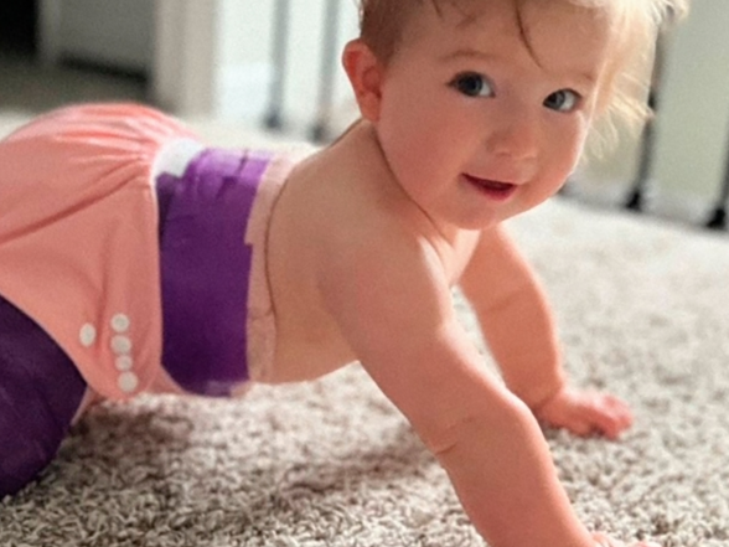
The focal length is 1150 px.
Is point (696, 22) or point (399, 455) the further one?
point (696, 22)

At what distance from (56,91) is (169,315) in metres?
1.37

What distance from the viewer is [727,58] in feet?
8.19

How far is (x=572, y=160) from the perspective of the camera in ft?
2.01

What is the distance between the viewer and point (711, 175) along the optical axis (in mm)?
2580

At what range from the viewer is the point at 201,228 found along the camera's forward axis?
0.68 metres

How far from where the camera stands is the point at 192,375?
0.71 m

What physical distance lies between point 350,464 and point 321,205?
7.9 inches

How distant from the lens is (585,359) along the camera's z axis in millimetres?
957

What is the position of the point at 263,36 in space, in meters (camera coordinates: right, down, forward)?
(-0.17, -0.40, 1.92)

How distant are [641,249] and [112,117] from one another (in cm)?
72

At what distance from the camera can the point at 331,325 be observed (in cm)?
69

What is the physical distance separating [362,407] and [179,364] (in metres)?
0.19

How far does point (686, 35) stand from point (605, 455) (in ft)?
6.36

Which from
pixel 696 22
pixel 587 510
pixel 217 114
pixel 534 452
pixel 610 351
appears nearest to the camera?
pixel 534 452

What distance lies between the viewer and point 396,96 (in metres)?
0.60

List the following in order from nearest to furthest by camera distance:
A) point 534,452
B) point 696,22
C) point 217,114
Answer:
point 534,452
point 217,114
point 696,22

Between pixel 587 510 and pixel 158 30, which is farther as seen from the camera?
pixel 158 30

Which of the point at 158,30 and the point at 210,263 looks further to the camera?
the point at 158,30

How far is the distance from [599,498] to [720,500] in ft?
0.26

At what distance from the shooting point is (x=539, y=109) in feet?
1.92

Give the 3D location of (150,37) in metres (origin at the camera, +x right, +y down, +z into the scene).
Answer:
(-0.40, -0.44, 2.13)

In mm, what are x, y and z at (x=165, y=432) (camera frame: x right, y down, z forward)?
(-133, 106, 771)
